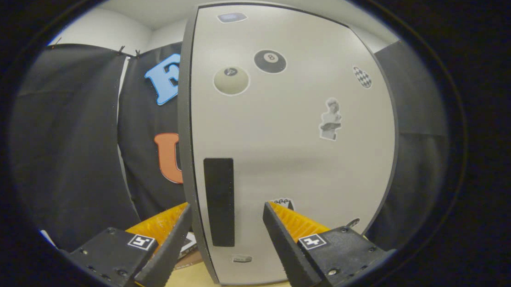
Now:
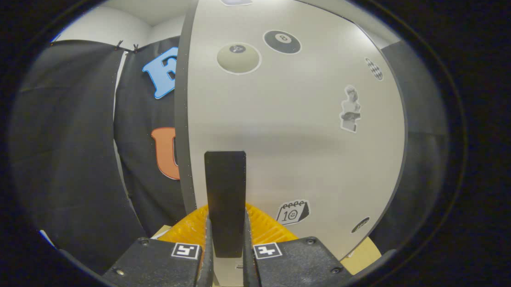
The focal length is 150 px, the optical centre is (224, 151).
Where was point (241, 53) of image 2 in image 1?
[234, 76]
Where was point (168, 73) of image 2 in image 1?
[170, 79]
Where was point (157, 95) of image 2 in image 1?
[159, 102]
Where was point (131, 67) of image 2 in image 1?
[133, 73]
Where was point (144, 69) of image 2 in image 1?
[147, 75]
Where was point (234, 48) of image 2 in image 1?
[228, 71]
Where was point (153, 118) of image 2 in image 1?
[156, 124]
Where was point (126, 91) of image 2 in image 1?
[129, 97]
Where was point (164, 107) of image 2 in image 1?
[167, 113]
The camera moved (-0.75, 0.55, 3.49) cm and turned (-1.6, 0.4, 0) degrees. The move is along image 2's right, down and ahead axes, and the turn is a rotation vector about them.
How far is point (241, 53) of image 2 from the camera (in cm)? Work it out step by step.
In image 1: (234, 76)
Lens distortion: too large to triangulate
Depth ≈ 13.1 cm
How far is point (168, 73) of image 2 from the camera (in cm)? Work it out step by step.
In image 1: (170, 79)
Lens distortion: too large to triangulate
Depth ≈ 72.6 cm
